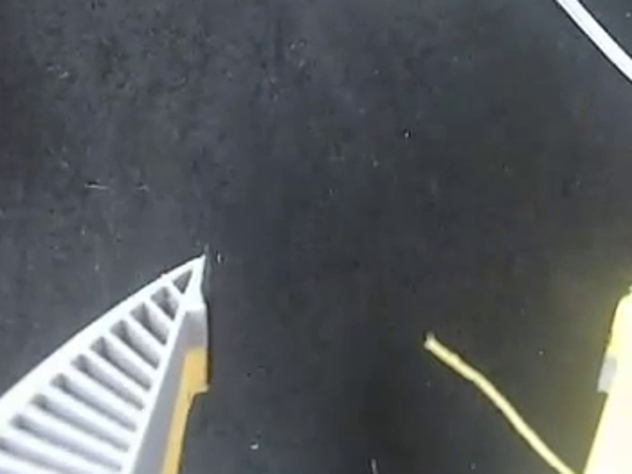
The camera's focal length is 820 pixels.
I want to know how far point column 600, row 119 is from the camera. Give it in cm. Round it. 18
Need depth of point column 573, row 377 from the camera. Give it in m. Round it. 0.17
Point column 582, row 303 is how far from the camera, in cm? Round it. 18
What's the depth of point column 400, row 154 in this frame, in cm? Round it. 18
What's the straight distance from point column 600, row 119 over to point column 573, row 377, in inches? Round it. 2
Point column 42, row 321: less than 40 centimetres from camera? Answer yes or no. Yes.
